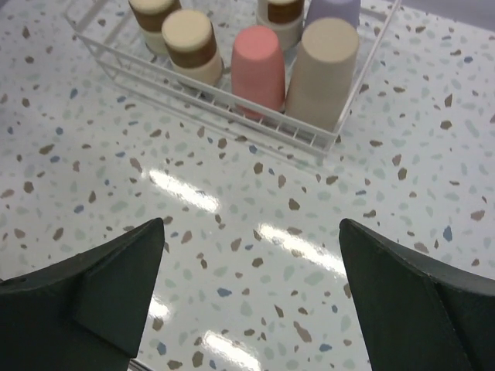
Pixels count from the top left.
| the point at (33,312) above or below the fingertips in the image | below |
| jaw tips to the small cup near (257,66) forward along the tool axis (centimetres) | 25.6 |
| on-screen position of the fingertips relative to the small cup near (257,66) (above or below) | below |
